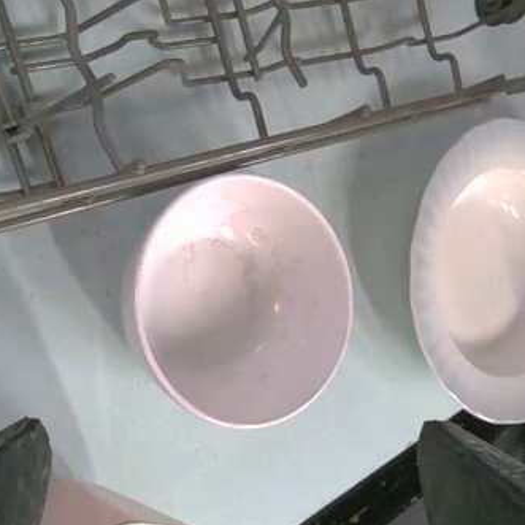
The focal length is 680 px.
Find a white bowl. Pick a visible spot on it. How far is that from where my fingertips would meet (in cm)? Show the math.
Where the fingertips would meet: pixel (227, 436), depth ≈ 14.9 cm
White bowl: pixel (240, 297), depth ≈ 34.5 cm
Ahead = object depth − fingertip depth = 34.5 − 14.9 = 19.6 cm
Right of the fingertips ≈ 0.3 cm
Down from the fingertips ≈ -4.7 cm
Distance = √(ahead² + right² + down²) = √(19.6² + 0.3² + (-4.7)²) = 20.2 cm
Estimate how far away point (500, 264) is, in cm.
44.6
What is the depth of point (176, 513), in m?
0.342
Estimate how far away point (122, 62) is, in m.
0.314
